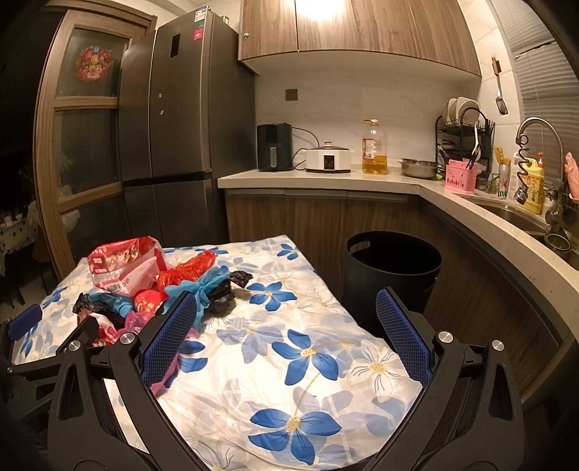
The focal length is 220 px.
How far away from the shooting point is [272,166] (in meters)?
1.271

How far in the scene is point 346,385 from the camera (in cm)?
22.9

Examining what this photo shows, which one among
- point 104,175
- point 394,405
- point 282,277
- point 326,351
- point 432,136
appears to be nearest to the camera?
point 394,405

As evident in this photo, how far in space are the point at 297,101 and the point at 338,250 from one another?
3.496 ft

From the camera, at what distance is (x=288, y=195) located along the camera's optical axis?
103.7 centimetres

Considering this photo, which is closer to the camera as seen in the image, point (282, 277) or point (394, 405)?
point (394, 405)

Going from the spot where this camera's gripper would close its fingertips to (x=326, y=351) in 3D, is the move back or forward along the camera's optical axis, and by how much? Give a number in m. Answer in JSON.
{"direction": "forward", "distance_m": 0.156}

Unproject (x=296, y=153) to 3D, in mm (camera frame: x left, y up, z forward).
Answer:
(-62, 511, 1405)

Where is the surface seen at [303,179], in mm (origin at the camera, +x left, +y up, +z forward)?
(-76, 233, 986)

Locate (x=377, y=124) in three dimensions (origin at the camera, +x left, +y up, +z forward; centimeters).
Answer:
(-54.3, 63.2, 112.9)

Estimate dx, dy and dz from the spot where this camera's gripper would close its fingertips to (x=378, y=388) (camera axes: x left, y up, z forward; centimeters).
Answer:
(-12.0, -17.3, 8.9)

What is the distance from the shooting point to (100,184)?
1.050m

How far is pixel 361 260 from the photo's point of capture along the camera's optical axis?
21.94 inches

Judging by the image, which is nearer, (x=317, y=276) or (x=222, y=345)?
(x=222, y=345)

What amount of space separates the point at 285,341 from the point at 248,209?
869mm

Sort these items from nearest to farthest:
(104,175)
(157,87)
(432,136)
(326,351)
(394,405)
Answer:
(394,405), (326,351), (157,87), (104,175), (432,136)

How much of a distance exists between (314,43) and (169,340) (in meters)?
1.385

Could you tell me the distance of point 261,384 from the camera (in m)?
0.239

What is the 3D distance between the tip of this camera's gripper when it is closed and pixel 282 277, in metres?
0.374

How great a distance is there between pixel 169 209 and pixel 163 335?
45.71 inches

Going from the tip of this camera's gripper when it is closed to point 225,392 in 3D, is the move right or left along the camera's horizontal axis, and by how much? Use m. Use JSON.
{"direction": "left", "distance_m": 0.080}

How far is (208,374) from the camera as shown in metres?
0.244

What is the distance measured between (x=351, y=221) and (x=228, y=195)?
2.066ft

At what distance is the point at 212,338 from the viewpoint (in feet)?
1.003

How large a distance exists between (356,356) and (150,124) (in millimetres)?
1303

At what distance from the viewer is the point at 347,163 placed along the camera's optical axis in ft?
3.935

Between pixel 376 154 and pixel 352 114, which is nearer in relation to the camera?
pixel 376 154
